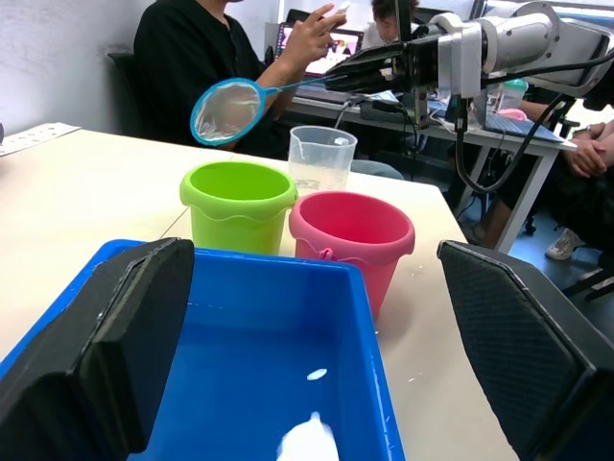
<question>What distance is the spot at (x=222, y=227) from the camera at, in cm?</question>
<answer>34.2 cm</answer>
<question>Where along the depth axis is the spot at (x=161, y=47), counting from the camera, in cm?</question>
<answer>86.0 cm</answer>
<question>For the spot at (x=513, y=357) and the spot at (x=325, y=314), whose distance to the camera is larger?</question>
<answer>the spot at (x=325, y=314)</answer>
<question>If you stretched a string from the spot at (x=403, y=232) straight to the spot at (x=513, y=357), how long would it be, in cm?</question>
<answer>27.5 cm</answer>
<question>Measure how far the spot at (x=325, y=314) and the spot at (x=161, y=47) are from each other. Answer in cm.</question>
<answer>81.4 cm</answer>
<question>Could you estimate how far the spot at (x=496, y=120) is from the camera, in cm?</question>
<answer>126.9 cm</answer>
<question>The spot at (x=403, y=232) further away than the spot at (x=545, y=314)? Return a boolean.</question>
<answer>true</answer>
